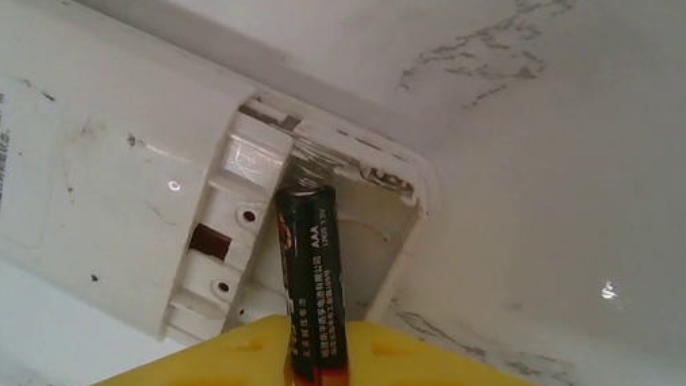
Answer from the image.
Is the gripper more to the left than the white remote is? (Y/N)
N
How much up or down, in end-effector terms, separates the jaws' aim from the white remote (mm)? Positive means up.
+32
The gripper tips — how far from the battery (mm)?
14
